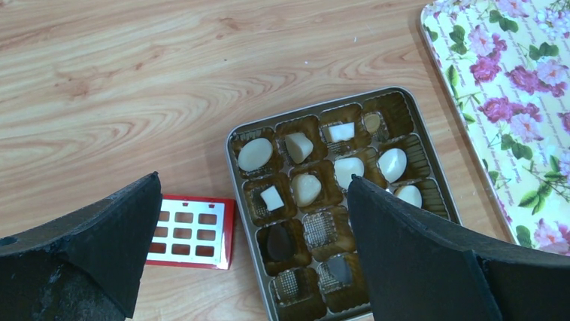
Q: Is the floral tray @ <498, 27> less than 50 cm from where the fingers end? Yes or no?
A: Yes
